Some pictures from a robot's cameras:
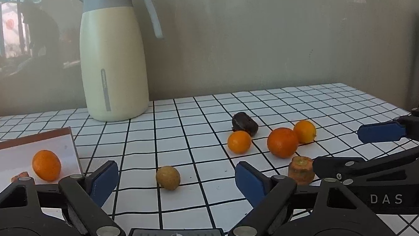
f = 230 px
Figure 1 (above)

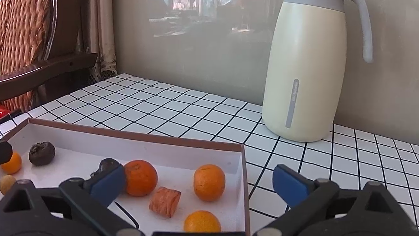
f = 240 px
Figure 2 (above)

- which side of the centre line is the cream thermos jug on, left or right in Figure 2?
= right
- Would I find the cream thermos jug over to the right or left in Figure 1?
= left
